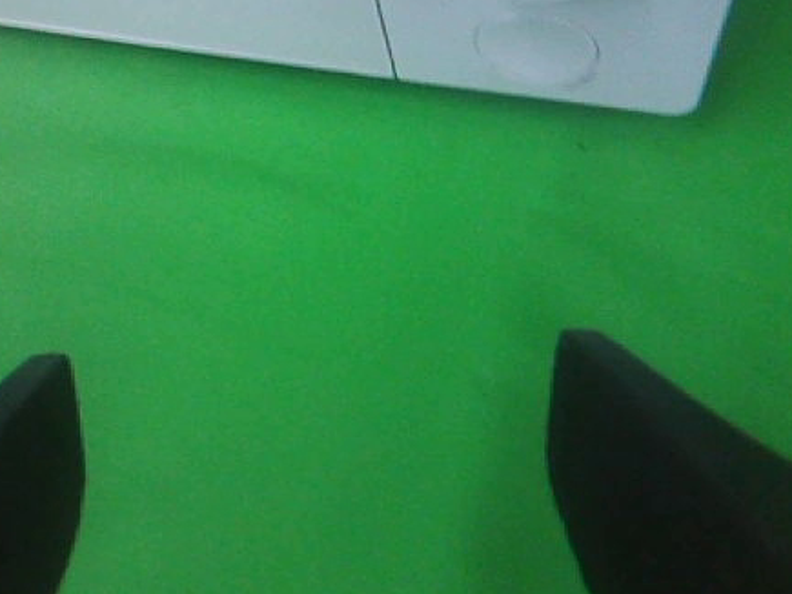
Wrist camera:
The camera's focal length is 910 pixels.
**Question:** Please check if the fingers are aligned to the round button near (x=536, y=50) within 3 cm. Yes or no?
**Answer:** no

